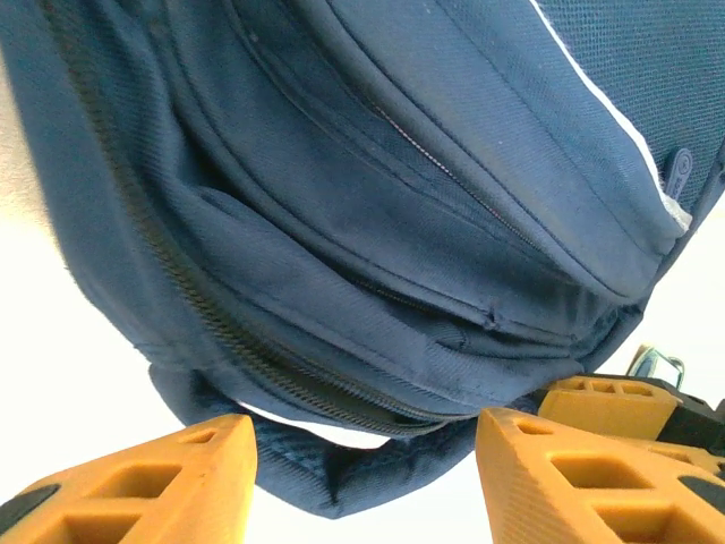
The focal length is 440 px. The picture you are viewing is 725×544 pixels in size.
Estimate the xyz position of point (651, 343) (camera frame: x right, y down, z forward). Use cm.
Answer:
(23.5, 6.0, 34.9)

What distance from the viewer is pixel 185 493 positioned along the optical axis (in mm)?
63

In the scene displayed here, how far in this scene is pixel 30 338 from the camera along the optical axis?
0.129 m

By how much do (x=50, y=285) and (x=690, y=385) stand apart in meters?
0.506

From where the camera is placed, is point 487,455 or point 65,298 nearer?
point 487,455

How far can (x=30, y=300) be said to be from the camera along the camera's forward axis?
127mm

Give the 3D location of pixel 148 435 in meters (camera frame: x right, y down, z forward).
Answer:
(-0.073, 0.058, 0.154)

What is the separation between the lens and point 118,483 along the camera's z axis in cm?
7.0

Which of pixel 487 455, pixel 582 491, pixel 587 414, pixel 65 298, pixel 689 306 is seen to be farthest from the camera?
pixel 689 306

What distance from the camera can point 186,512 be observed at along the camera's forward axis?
6.1 centimetres

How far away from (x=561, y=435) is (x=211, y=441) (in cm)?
6.2

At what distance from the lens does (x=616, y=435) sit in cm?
17.0

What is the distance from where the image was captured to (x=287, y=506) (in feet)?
0.635

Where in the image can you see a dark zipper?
[225, 340]

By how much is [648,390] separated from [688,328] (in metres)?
0.265

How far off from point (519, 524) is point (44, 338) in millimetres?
136

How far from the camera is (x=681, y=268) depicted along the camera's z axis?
346 mm

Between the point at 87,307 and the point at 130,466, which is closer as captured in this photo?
the point at 130,466
